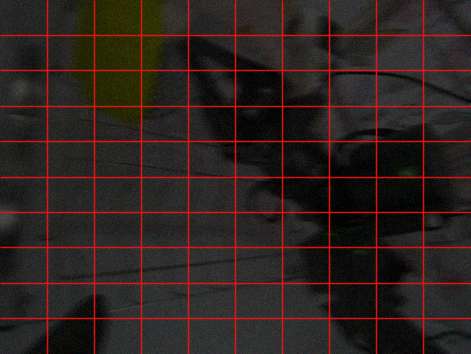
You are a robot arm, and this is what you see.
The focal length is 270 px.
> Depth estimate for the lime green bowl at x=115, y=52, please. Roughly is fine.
0.19 m
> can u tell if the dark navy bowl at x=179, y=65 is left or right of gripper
left
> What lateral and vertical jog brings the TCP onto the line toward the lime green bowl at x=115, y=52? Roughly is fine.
0.08 m left and 0.07 m up
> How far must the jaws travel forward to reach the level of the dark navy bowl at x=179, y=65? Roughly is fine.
0.15 m
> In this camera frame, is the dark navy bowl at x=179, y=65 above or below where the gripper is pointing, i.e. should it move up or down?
up
